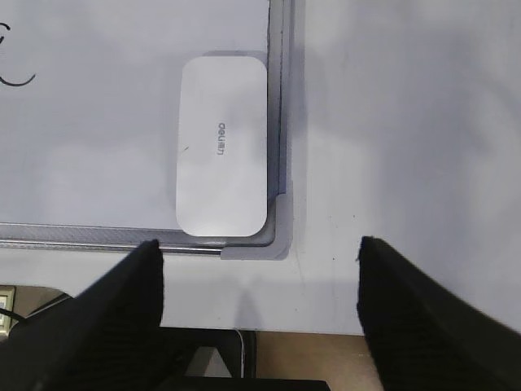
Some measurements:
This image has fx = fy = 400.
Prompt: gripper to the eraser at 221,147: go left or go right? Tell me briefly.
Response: Measured against the claw, the eraser at 221,147 lies left.

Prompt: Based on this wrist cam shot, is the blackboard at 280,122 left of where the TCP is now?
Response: No

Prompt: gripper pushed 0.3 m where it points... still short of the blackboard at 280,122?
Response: No

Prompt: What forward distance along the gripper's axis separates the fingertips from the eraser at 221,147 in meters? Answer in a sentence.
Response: To be level with the eraser at 221,147, the gripper must still advance 0.156 m.

